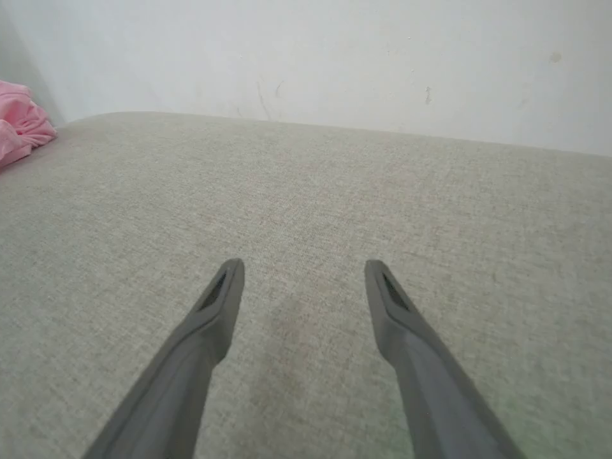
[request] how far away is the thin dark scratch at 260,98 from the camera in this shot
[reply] The photo places the thin dark scratch at 260,98 at a depth of 0.522 meters.
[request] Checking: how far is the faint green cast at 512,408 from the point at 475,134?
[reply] From the faint green cast at 512,408 to the point at 475,134 it is 0.387 meters.
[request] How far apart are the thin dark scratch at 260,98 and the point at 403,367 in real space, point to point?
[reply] The straight-line distance between the thin dark scratch at 260,98 and the point at 403,367 is 0.522 meters.
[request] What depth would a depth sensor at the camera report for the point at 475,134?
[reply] The distance between the lens and the point at 475,134 is 0.395 meters.
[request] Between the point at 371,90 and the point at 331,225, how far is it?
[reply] The distance separating the point at 331,225 and the point at 371,90 is roughly 0.335 meters.
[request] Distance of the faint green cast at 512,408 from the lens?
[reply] From where the picture was taken, the faint green cast at 512,408 is about 0.085 meters away.
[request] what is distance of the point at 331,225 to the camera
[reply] The estimated depth of the point at 331,225 from the camera is 0.158 meters.
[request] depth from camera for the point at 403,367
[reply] The distance from the camera to the point at 403,367 is 0.075 meters.
